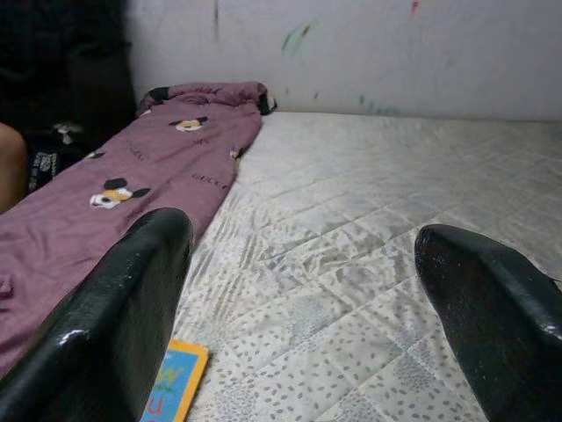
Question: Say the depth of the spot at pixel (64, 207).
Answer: 31.4 in.

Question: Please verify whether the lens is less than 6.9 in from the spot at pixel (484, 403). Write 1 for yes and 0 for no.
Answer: 1

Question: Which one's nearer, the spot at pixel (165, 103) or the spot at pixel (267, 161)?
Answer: The spot at pixel (267, 161).

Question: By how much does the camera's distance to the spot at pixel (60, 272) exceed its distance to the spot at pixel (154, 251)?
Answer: 21.1 in.

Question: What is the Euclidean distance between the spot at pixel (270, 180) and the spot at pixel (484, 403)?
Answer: 34.6 in.

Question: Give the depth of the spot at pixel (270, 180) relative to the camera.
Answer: 37.0 in.

